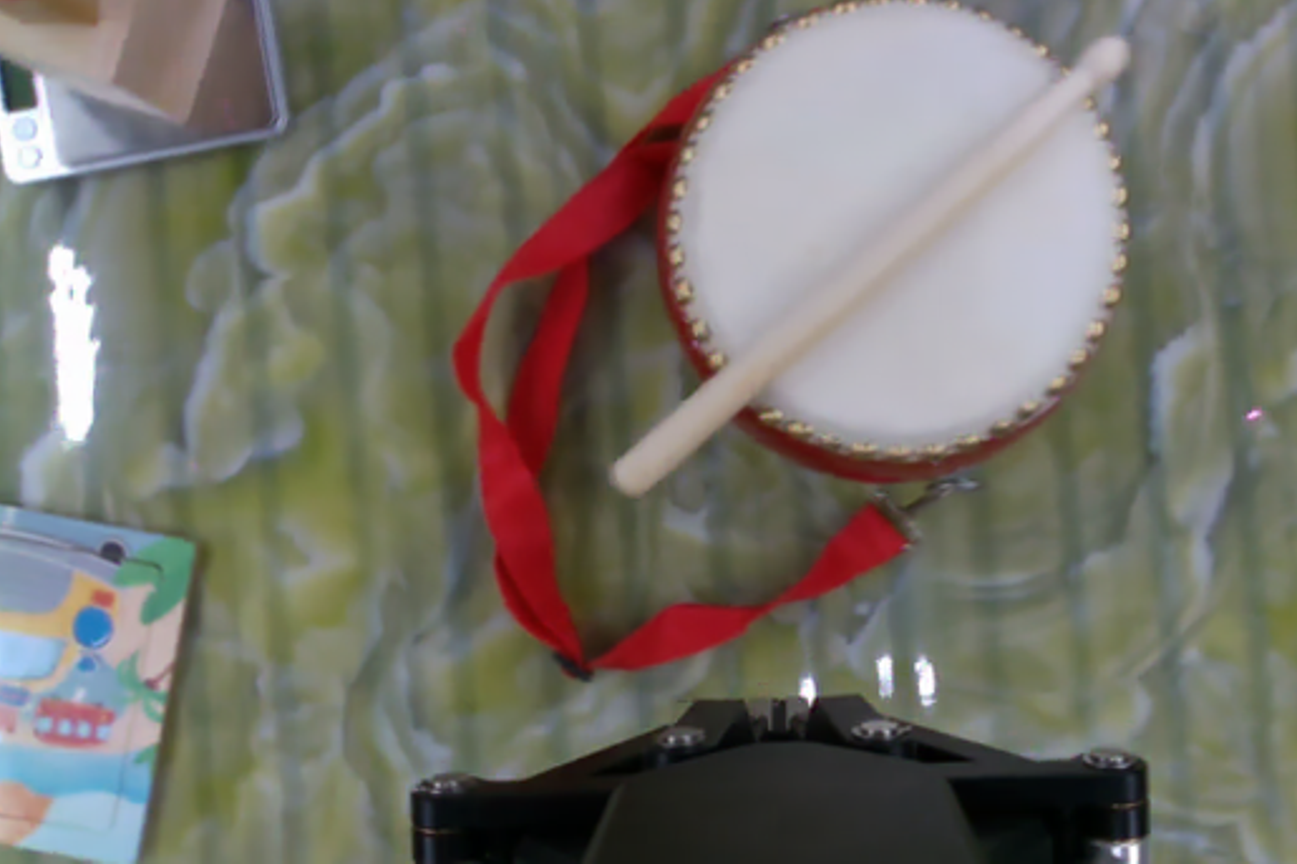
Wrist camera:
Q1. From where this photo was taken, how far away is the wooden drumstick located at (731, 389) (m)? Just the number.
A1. 0.394

